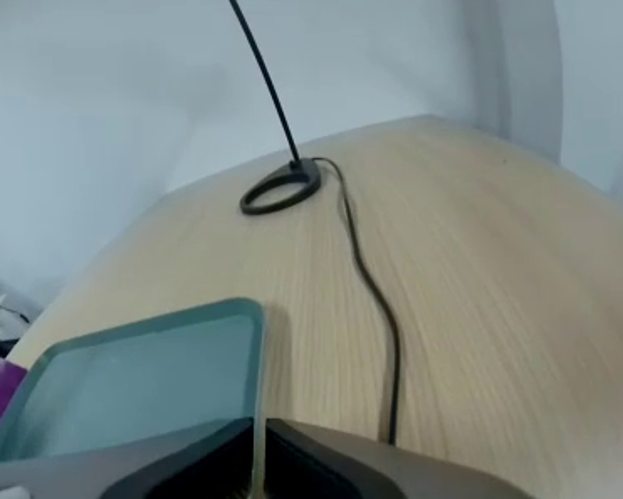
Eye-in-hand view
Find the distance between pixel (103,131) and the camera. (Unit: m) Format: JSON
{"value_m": 0.720}
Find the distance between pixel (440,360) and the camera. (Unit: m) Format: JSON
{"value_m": 0.137}
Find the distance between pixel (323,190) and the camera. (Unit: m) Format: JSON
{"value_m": 0.400}
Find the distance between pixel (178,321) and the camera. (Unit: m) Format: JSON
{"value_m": 0.209}
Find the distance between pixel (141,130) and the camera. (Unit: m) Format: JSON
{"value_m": 0.740}
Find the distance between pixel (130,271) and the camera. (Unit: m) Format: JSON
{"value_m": 0.349}
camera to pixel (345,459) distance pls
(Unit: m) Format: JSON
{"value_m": 0.064}
